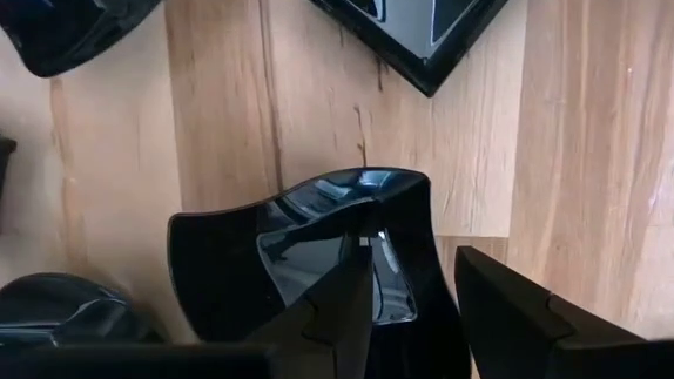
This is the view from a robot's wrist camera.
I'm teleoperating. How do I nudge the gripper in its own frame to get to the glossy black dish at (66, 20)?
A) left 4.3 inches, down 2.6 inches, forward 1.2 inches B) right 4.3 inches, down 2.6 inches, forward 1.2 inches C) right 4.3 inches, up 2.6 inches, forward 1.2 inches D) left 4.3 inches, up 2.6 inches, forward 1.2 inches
D
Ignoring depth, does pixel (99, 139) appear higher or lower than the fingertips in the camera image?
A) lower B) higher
B
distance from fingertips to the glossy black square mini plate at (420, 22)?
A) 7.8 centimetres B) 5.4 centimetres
A
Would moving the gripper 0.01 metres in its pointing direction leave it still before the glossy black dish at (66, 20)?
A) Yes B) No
A
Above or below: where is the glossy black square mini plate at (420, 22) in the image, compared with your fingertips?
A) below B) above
B
